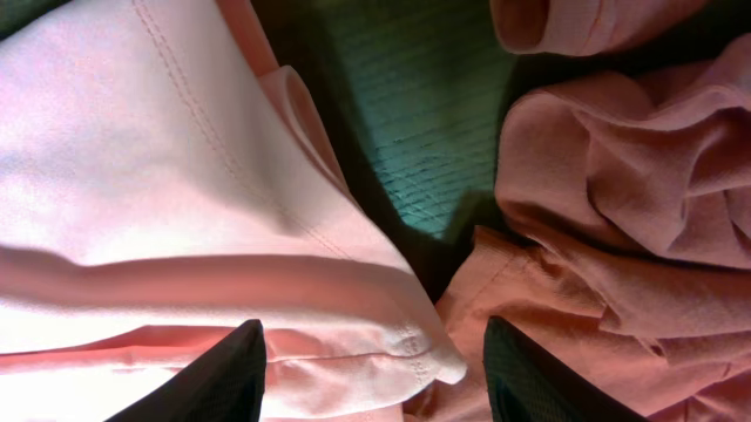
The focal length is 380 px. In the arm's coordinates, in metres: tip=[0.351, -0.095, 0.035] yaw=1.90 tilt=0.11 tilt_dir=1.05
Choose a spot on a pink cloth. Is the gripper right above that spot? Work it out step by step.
Pink cloth: pixel (185, 227)
Where the gripper would land: (366, 282)
Error right in the picture: about -0.050 m
Error up in the picture: about 0.020 m
Picture right, in the arm's axes = (cos(yaw), sin(yaw)) = (cos(1.90), sin(1.90)) = (-0.323, 0.946)
Picture up, in the arm's axes = (-sin(yaw), cos(yaw)) = (-0.946, -0.323)
Move = error right * picture right + error up * picture up = -0.050 * (-0.323, 0.946) + 0.020 * (-0.946, -0.323) = (-0.003, -0.054) m
Target = tip + move = (0.351, -0.095) + (-0.003, -0.054) = (0.348, -0.149) m
Distance to move = sqrt((-0.003)^2 + (-0.054)^2) = 0.054 m
Lined up (within 0.02 m)? 0.054 >= 0.02, so no
